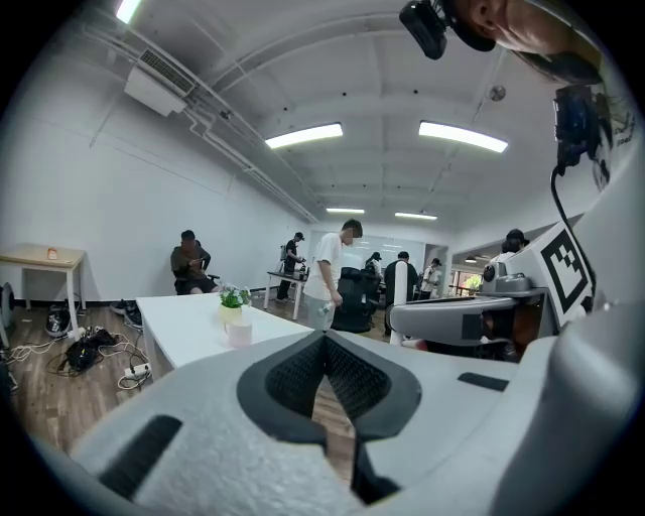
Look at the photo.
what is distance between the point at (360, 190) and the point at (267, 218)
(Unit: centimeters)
301.7 centimeters.
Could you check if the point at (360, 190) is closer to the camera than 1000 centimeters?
Yes.
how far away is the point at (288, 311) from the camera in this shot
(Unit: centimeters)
300.2 centimeters.
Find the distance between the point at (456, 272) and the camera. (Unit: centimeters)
444.7 centimeters.
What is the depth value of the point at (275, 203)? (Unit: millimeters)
4353 millimeters.
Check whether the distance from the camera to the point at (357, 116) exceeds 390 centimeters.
No.
